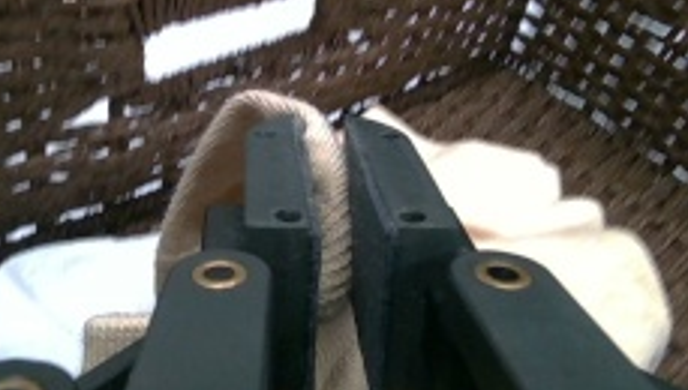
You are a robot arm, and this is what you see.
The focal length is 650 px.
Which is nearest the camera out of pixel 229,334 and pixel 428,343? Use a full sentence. Looking at pixel 229,334 and pixel 428,343, what sits nearer the lens is pixel 229,334.
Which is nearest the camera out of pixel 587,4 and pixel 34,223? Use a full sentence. Looking at pixel 587,4 and pixel 34,223, what sits nearer the lens is pixel 34,223.
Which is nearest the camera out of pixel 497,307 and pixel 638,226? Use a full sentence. Looking at pixel 497,307 and pixel 638,226, what sits nearer the lens is pixel 497,307.
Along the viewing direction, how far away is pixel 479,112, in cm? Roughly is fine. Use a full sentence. The estimated depth of pixel 479,112 from the camera is 34 cm.
